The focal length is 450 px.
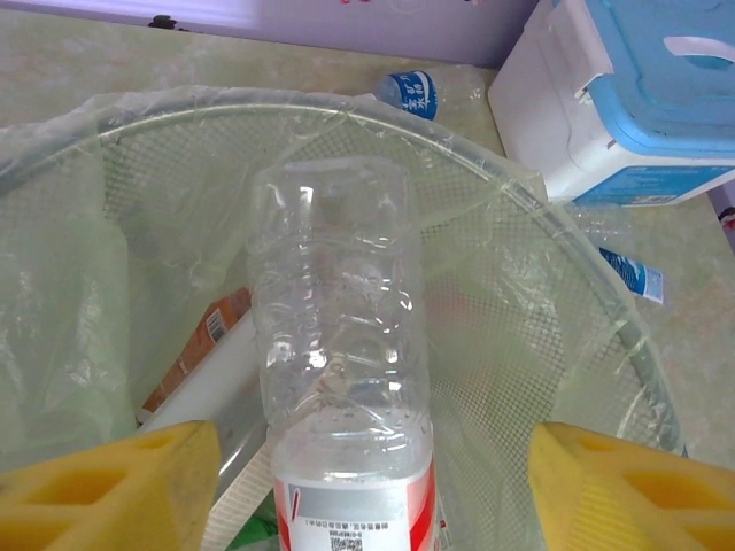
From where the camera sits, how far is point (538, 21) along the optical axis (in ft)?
1.595

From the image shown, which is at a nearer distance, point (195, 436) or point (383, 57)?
point (195, 436)

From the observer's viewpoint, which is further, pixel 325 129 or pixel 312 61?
pixel 312 61

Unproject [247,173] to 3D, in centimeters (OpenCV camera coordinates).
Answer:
(-4.8, -4.0, 18.0)

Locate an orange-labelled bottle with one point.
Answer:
(204,340)

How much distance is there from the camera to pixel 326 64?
1.794 feet

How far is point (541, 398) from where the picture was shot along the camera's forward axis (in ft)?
0.700

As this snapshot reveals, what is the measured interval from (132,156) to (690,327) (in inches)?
26.04

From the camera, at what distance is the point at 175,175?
169mm

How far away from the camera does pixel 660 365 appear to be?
176 millimetres

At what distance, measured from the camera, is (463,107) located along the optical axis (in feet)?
1.924

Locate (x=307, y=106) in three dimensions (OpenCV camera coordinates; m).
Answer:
(-0.023, -0.063, 0.169)

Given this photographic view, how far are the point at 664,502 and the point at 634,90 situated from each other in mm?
451

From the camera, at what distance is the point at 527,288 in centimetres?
20.6

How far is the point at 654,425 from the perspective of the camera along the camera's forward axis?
0.171 m

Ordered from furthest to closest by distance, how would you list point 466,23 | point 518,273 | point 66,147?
point 466,23 > point 518,273 > point 66,147

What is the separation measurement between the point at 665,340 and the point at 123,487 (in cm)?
64.2

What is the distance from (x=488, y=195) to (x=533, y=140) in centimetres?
38.3
